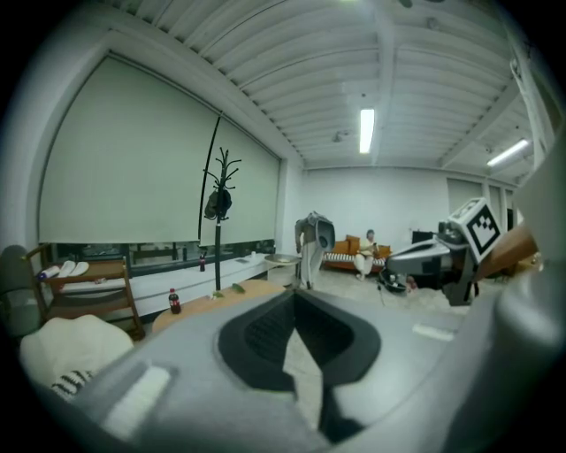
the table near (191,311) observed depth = 2.0 ft
